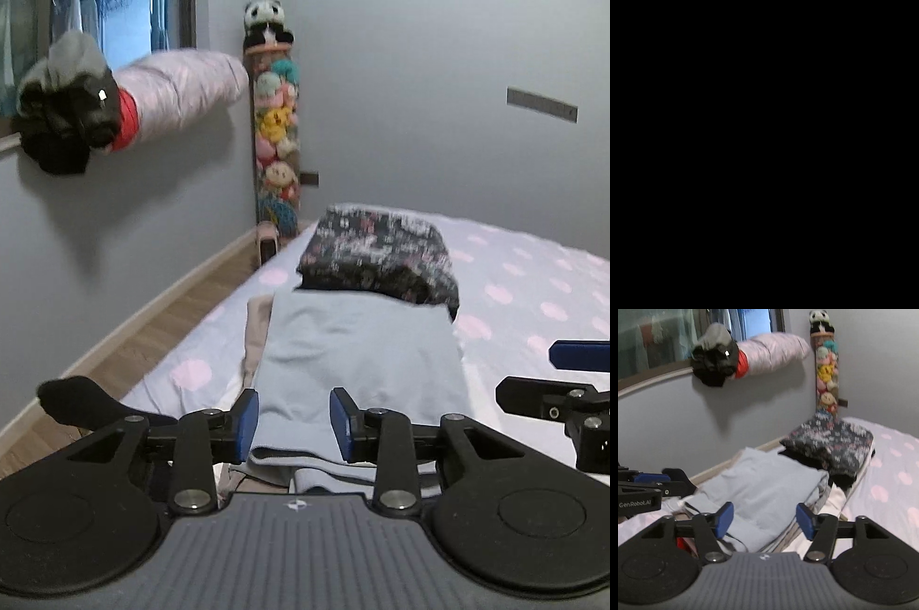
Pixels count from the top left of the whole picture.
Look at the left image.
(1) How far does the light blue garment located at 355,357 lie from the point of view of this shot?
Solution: 29.1 centimeters
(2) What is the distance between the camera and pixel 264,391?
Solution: 26.4 centimeters
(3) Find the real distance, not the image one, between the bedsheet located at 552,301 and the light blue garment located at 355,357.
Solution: 70.8 centimeters
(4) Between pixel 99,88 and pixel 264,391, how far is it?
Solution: 95.7 centimeters
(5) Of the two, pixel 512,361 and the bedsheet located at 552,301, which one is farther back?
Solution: the bedsheet located at 552,301
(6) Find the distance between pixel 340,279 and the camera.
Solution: 49.2 centimeters
